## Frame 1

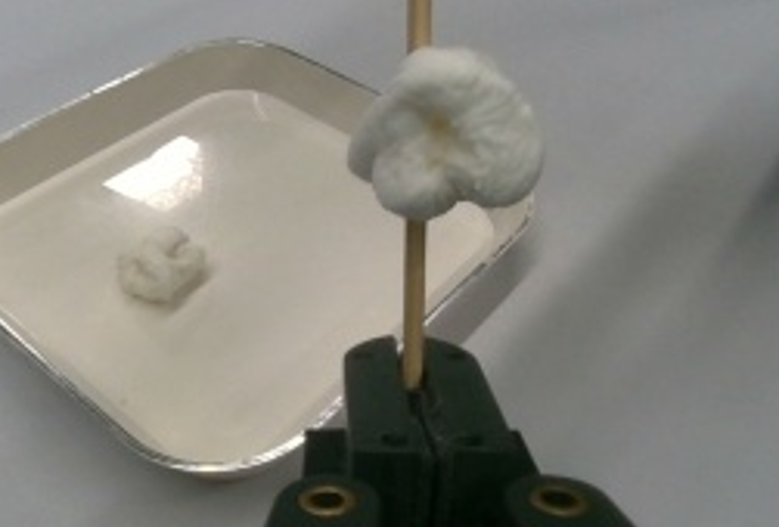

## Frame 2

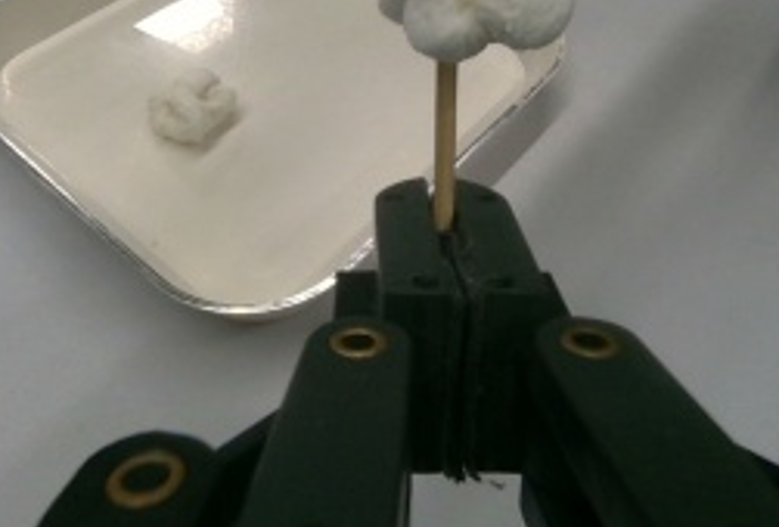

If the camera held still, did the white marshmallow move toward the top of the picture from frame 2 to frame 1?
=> No.
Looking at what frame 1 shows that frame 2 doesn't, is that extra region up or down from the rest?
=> Up.
